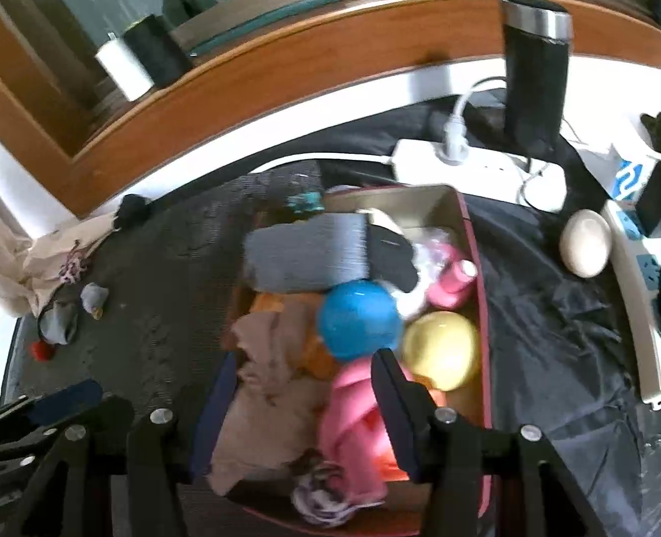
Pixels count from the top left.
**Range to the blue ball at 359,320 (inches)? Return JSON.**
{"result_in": 6.8}

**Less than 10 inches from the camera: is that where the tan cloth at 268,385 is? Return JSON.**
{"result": true}

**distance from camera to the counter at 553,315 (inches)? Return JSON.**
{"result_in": 7.8}

